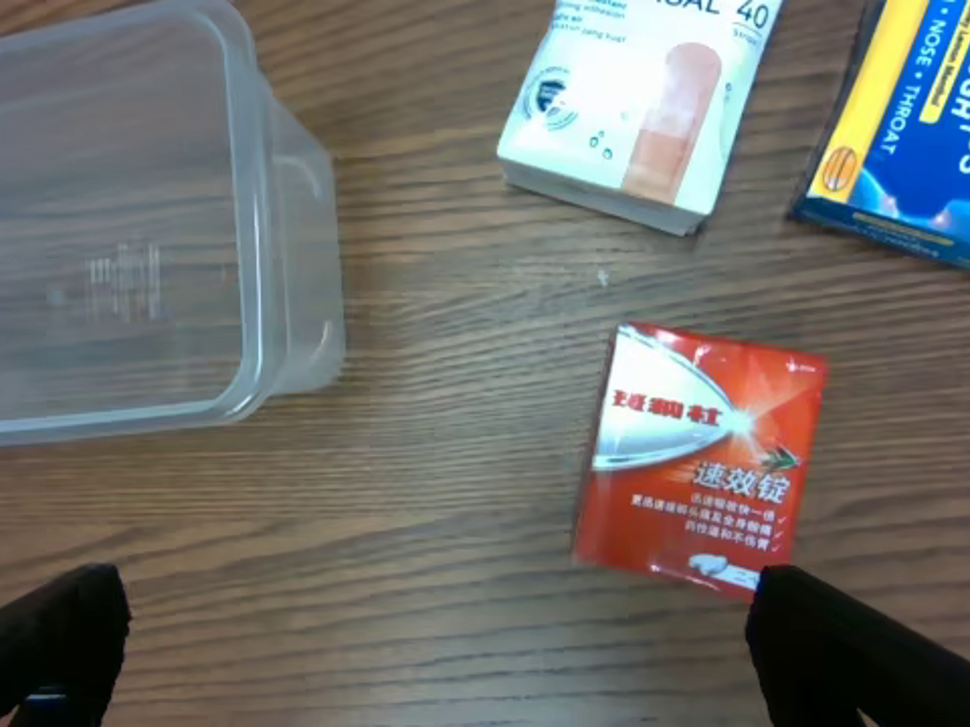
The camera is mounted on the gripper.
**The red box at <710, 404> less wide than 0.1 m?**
Yep

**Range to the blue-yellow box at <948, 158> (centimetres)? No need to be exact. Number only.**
21

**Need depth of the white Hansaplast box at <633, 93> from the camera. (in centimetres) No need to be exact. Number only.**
23

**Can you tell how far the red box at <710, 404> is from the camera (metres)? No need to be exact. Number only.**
0.23

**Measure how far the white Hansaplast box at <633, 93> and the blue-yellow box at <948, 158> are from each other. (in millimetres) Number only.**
101

